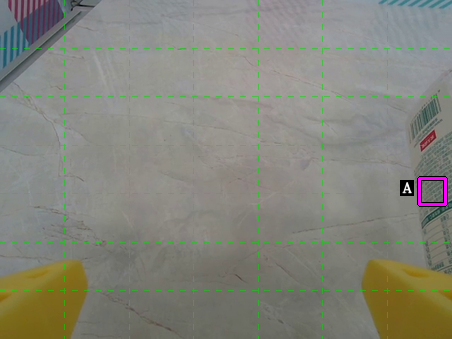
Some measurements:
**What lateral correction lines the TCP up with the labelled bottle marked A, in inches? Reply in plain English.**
Estimate: 4.1 inches right.

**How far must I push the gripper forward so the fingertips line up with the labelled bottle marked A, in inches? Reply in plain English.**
1.9 inches or so.

